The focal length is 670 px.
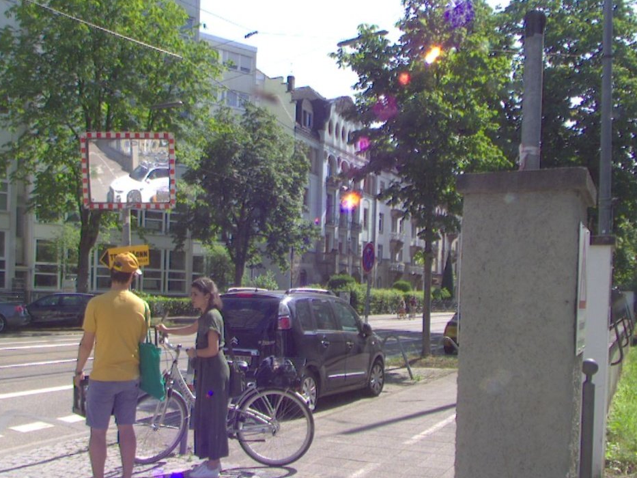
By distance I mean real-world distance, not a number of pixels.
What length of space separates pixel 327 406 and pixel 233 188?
2821 centimetres

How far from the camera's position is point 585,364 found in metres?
2.77

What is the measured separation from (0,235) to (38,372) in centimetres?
2510

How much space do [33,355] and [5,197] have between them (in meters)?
20.6

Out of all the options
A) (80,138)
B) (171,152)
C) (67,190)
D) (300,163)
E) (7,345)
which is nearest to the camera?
(80,138)

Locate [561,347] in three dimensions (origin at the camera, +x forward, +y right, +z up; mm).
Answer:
(2726, 955, -417)

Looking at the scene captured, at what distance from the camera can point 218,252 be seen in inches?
1838

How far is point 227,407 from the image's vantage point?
5593 mm

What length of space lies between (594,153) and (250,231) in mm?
21093

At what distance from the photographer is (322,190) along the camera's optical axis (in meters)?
63.0

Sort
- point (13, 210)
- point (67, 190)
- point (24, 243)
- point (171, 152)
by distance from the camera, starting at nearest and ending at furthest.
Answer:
point (171, 152)
point (67, 190)
point (13, 210)
point (24, 243)

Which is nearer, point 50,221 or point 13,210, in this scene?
point 13,210

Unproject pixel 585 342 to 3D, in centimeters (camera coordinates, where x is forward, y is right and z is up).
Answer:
(278, 106, -41)

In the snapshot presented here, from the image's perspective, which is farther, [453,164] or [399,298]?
[399,298]

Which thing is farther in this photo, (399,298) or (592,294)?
(399,298)

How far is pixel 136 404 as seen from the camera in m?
4.94

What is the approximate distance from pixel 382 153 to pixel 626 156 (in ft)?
51.6

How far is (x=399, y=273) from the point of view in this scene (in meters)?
80.8

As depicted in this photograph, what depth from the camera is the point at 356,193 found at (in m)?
70.8

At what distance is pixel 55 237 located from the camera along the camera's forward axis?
3735 centimetres

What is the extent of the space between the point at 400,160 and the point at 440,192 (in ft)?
5.01

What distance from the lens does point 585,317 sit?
9.07ft

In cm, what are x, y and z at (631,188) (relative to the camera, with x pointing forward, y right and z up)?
(2699, 1184, 180)
